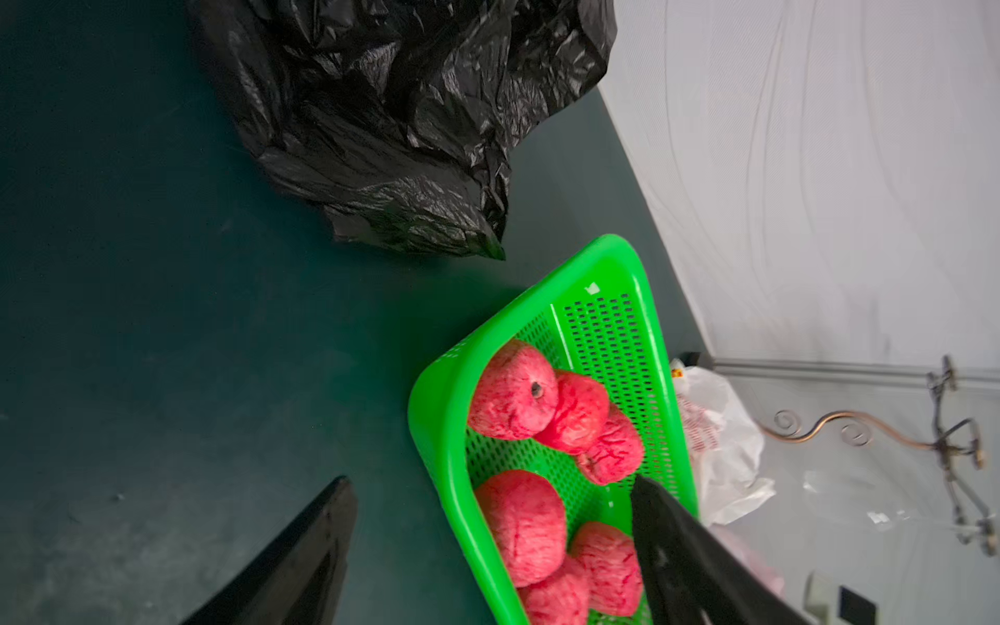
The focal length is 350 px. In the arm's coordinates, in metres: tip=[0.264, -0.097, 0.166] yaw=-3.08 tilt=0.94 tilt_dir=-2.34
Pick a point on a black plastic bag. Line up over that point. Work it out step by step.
Black plastic bag: at (394, 131)
Where the gripper would land: (307, 418)
Error right in the picture ≈ 0.030 m
Error up in the picture ≈ 0.164 m
Picture right, in the arm's axes = (cos(yaw), sin(yaw)) = (cos(-3.08), sin(-3.08)) = (-0.998, -0.062)
Picture up, in the arm's axes = (-sin(yaw), cos(yaw)) = (0.062, -0.998)
Move = error right × picture right + error up × picture up = 0.030 × (-0.998, -0.062) + 0.164 × (0.062, -0.998) = (-0.020, -0.166) m
Goal = tip + move = (0.264, -0.097) + (-0.020, -0.166) = (0.244, -0.263) m
Distance to move = √((-0.020)² + (-0.166)²) = 0.167 m
Lined up to begin with (within 0.02 m)? 0.167 ≥ 0.02, so no
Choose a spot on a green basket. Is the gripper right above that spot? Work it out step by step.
Green basket: at (585, 315)
Where the gripper would land: (307, 418)
Error right in the picture ≈ 0.234 m
Error up in the picture ≈ 0.067 m
Picture right, in the arm's axes = (cos(yaw), sin(yaw)) = (cos(-3.08), sin(-3.08)) = (-0.998, -0.062)
Picture up, in the arm's axes = (-sin(yaw), cos(yaw)) = (0.062, -0.998)
Move = error right × picture right + error up × picture up = 0.234 × (-0.998, -0.062) + 0.067 × (0.062, -0.998) = (-0.229, -0.081) m
Goal = tip + move = (0.264, -0.097) + (-0.229, -0.081) = (0.035, -0.178) m
Distance to move = √((-0.229)² + (-0.081)²) = 0.243 m
Lined up (within 0.02 m)? 0.243 ≥ 0.02, so no
